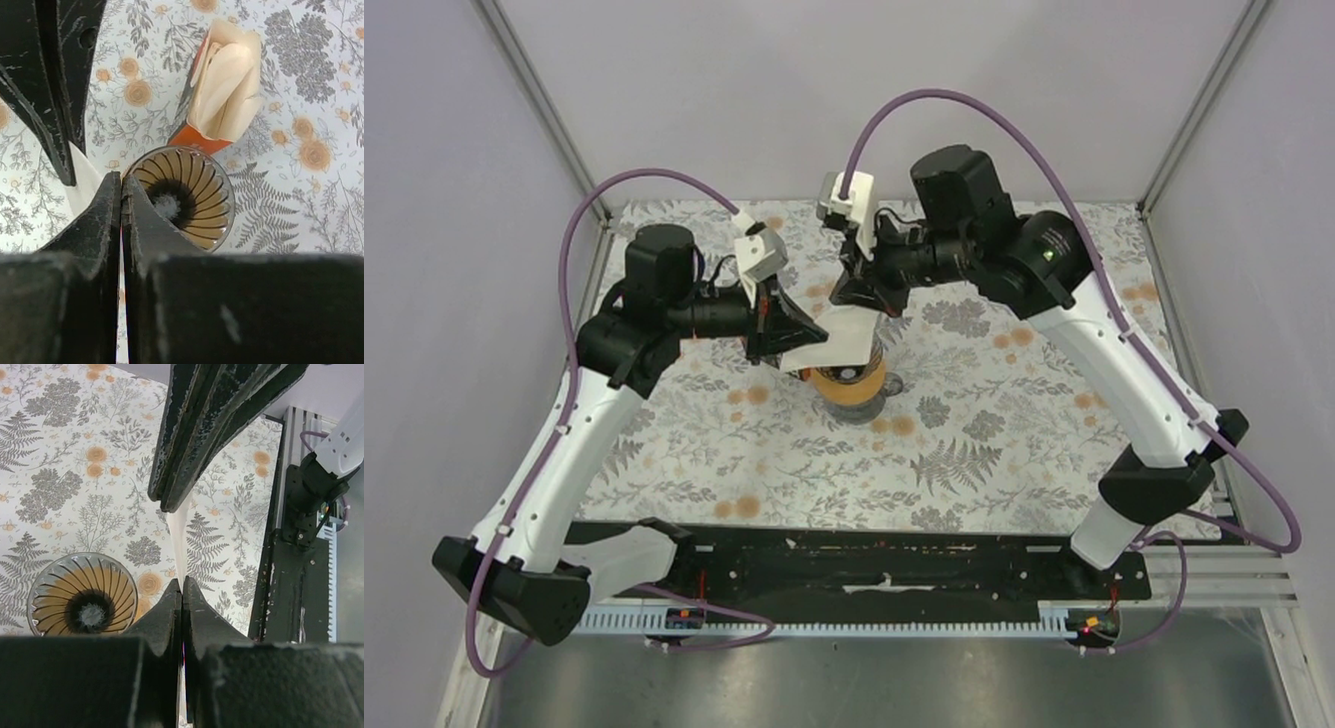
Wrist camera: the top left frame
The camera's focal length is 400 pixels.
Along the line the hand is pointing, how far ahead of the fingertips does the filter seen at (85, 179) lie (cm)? 2.4
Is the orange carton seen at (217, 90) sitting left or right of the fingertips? right
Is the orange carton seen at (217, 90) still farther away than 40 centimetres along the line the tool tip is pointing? No.
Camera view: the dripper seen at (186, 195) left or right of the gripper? right
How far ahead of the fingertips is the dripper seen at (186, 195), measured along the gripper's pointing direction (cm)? 13.9
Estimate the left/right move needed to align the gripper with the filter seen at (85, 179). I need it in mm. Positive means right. -17
